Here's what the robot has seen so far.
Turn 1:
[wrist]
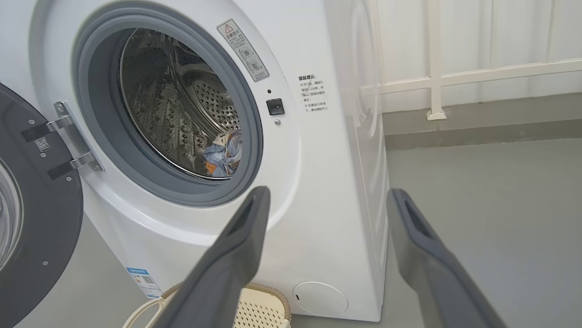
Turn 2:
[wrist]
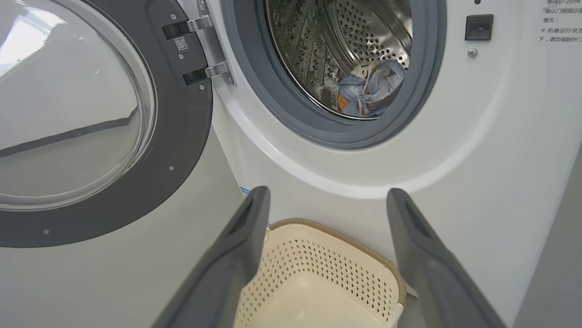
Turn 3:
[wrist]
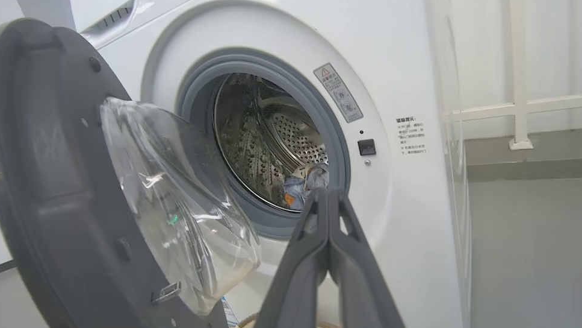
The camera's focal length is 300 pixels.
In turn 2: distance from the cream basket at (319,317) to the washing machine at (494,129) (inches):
17.3
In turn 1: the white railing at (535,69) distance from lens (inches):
35.8
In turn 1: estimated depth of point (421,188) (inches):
36.2
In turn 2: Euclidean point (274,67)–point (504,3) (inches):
14.2
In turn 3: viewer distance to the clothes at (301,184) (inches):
25.0
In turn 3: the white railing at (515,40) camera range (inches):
33.0
